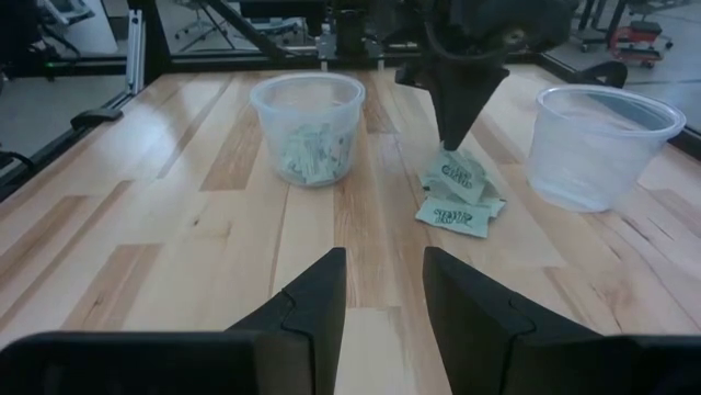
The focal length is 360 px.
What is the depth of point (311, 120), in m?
0.296
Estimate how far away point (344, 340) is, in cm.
22.0
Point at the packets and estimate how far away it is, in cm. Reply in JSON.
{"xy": [457, 189], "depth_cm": 33.6}
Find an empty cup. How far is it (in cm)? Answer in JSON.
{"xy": [601, 143], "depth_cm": 26.9}
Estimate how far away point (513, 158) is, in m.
0.399
